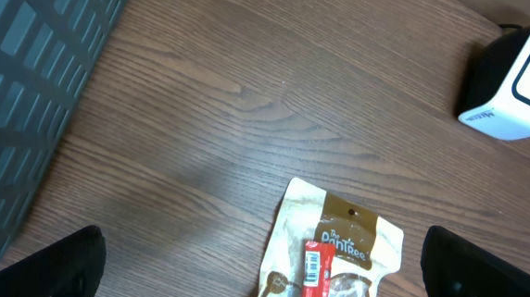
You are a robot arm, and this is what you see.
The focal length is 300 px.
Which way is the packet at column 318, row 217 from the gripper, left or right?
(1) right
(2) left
1
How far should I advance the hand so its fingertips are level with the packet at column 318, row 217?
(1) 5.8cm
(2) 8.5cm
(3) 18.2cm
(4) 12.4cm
3
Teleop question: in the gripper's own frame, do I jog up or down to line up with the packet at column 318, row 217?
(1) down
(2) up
1
